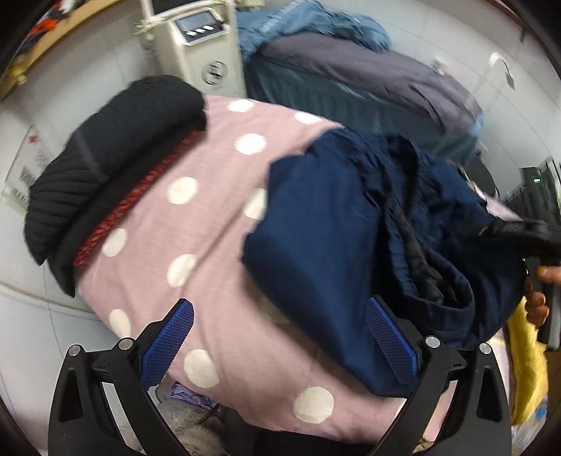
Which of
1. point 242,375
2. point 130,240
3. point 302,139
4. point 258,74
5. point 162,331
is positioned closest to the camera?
point 162,331

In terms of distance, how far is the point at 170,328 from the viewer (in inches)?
3.24

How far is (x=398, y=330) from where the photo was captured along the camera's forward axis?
2.92 inches

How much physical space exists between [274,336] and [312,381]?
0.10 m

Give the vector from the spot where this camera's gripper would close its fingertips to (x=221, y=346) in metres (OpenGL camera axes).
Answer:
(-0.088, -0.136, -0.159)

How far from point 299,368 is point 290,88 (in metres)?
1.31

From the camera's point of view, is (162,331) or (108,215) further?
(108,215)

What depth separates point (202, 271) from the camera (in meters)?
0.34

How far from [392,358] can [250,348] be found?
0.26 m

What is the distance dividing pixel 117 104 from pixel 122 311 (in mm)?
418

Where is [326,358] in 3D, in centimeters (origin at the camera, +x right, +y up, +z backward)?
(7.1, -18.7, -28.2)

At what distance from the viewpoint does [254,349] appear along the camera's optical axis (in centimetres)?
29.0

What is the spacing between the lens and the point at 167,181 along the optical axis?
1.370ft

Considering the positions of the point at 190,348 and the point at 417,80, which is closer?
the point at 190,348

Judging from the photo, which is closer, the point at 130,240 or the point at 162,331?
the point at 162,331

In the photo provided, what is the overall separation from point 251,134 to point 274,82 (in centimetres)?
96.2

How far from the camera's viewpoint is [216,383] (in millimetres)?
265

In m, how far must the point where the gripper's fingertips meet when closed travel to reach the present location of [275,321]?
0.20

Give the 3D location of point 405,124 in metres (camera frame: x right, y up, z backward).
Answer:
(0.532, 0.466, -0.704)

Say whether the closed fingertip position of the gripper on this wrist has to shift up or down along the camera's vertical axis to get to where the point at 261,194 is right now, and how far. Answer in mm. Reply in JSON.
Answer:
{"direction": "up", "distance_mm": 111}

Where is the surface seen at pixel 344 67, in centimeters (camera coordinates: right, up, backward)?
(28.8, 74.1, -70.3)

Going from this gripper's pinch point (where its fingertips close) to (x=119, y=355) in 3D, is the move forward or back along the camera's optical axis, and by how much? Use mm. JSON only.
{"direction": "back", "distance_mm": 75}

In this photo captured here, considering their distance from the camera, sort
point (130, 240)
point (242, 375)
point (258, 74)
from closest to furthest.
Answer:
1. point (242, 375)
2. point (130, 240)
3. point (258, 74)

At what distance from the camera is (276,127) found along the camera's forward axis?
482mm

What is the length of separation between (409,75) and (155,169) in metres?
1.01

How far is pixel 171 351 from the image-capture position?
0.264 feet

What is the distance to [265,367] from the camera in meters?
0.28
